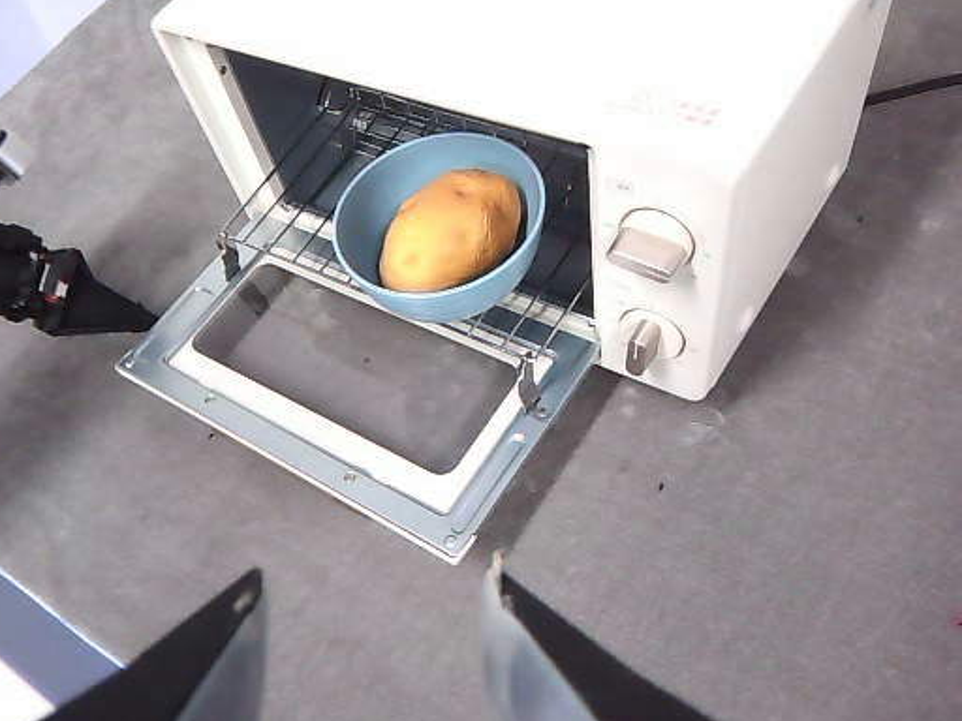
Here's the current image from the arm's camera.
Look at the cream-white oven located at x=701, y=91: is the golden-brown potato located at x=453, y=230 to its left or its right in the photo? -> left
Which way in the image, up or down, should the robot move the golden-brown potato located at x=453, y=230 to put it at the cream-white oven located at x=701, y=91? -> up
